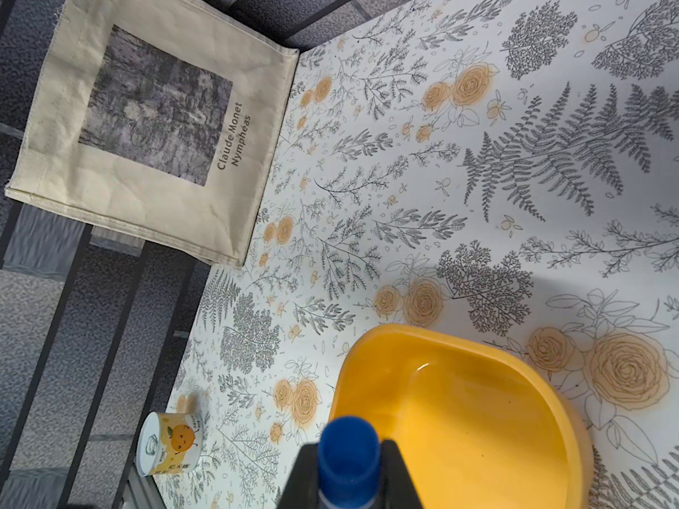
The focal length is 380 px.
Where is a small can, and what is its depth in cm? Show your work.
Pixel: (169, 450)
Opposite edges: (137, 443), (201, 445)
Size in the image = √((201 − 137)² + (445 − 443)²) = 64 px
True size ≈ 8.6 cm
Distance = focal length × true size / size in the image = 380 × 8.6 / 64 = 51.1 cm
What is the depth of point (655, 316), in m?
0.212
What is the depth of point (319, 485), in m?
0.082
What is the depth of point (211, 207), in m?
0.573
